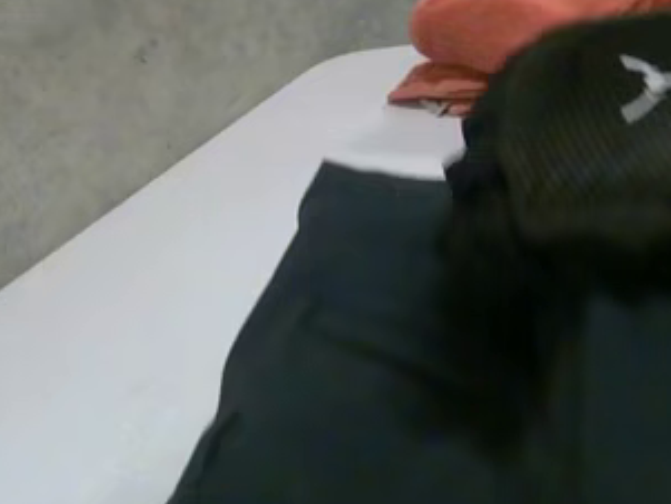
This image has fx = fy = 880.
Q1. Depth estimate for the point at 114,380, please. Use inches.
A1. Estimated at 20.0 in.

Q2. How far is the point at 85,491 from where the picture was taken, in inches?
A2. The camera is 16.7 in from the point at 85,491.

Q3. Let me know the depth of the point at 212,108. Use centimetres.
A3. Roughly 86.2 cm from the viewpoint.

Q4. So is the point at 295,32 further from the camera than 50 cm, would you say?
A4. yes

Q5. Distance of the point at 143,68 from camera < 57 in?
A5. yes

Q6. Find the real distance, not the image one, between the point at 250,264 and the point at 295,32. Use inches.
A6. roughly 17.6 in

